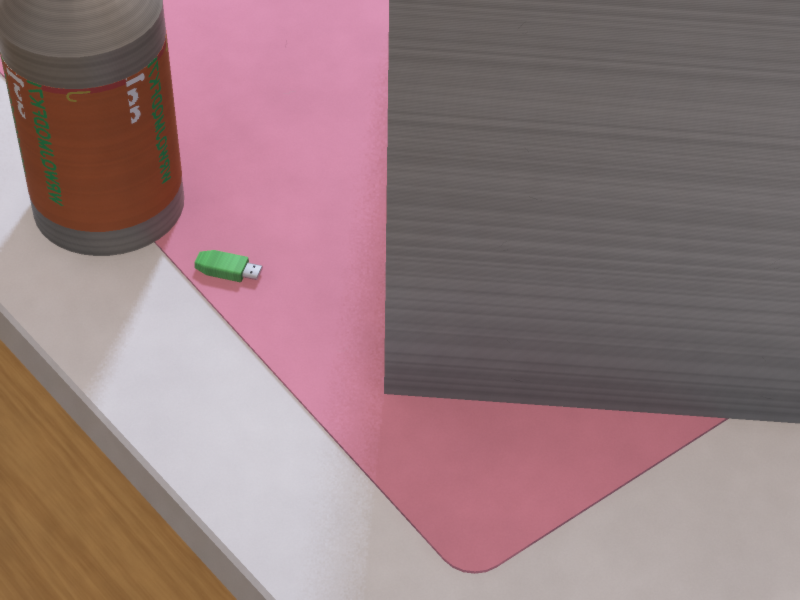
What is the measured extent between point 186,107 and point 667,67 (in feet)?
1.05

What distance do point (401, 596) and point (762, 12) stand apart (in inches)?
9.76

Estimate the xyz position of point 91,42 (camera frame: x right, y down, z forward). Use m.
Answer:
(-0.122, -0.102, 0.644)

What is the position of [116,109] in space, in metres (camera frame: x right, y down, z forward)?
(-0.116, -0.078, 0.668)

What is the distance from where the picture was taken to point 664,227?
0.59m

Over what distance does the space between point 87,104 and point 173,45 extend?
0.17m

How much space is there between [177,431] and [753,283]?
0.771ft

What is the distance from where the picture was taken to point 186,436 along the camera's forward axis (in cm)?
65.7

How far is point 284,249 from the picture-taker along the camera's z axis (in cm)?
72.9

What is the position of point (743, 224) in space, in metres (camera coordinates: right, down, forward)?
(0.124, -0.027, 0.587)

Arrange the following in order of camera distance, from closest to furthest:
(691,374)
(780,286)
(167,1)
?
1. (780,286)
2. (691,374)
3. (167,1)

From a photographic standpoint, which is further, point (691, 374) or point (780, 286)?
point (691, 374)

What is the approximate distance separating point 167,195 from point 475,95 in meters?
0.21

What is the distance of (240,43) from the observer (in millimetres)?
830

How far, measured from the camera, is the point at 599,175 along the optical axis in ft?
1.89

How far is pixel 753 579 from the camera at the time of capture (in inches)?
24.18

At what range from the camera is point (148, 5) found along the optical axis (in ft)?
2.16

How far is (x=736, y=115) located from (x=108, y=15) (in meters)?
0.25

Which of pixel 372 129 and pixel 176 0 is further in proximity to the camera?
pixel 176 0

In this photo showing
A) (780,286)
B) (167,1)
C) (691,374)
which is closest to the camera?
(780,286)

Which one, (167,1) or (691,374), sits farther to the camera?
(167,1)

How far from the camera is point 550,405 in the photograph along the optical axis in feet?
2.19

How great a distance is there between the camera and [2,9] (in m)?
0.66
